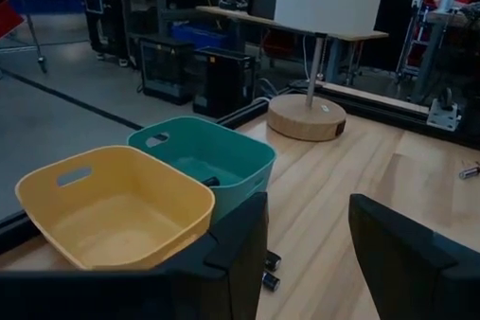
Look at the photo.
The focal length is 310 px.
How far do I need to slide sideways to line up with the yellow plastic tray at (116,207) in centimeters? My estimate is 18.1 centimeters left.
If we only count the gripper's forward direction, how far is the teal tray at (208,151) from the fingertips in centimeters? 27.9 centimeters along the approach axis.
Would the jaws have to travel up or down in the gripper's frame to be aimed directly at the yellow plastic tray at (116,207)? The gripper should go down.
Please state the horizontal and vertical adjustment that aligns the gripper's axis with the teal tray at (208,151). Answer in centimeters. It's 10.3 centimeters left and 7.9 centimeters down in the gripper's frame.
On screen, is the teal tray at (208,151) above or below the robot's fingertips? In the camera image, the teal tray at (208,151) is above the robot's fingertips.
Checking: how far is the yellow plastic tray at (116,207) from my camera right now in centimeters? About 31.9 centimeters from the camera.
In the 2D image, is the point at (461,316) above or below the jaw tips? The point at (461,316) appears below the jaw tips in the 2D image.
